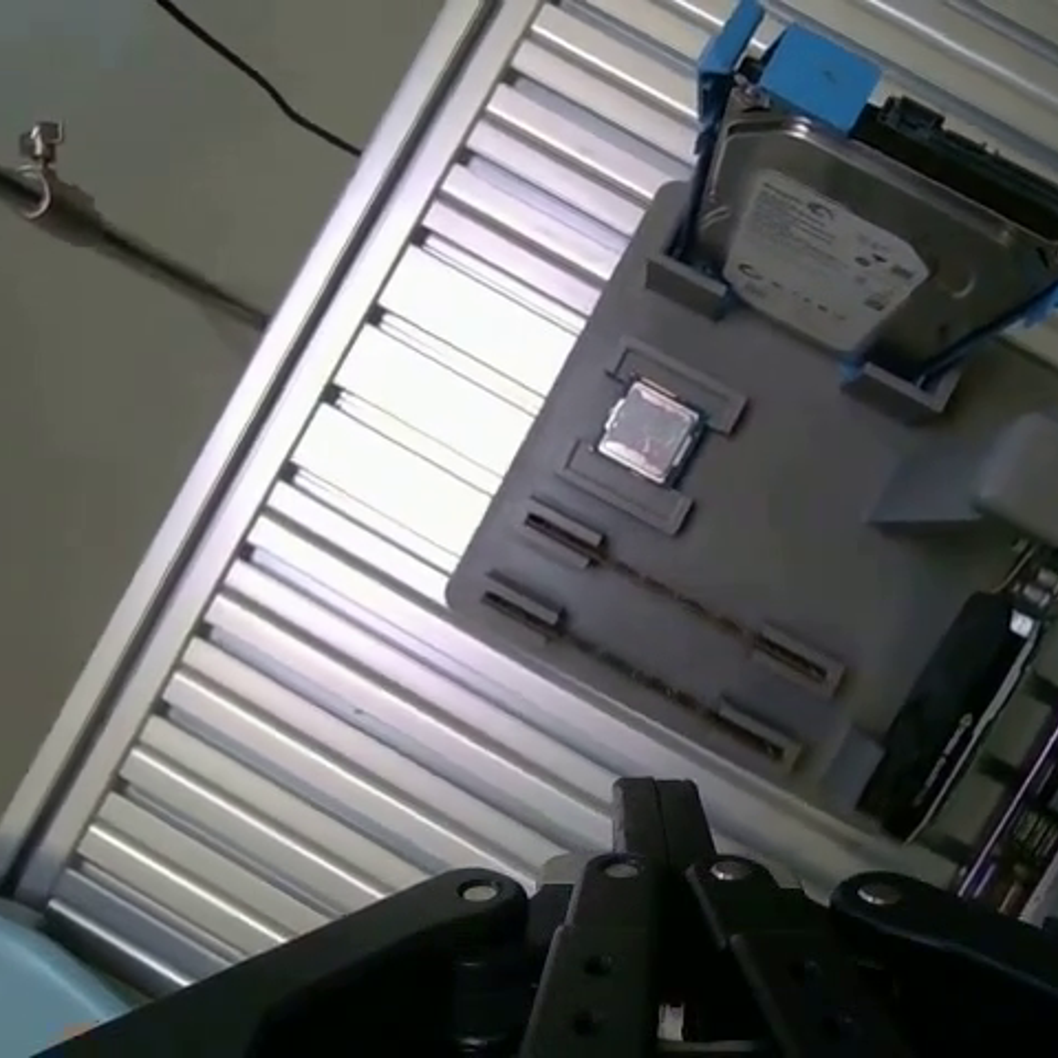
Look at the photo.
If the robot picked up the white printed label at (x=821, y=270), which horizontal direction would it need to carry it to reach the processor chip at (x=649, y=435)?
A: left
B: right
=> A
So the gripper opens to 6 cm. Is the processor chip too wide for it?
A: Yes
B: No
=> B
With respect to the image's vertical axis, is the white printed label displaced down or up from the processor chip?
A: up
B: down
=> A
